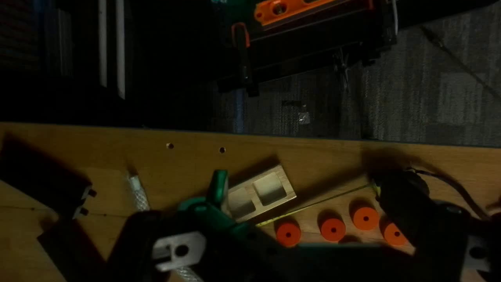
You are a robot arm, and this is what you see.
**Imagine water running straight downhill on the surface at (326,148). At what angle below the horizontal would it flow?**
0 degrees

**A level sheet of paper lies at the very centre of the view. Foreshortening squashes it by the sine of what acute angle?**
81 degrees

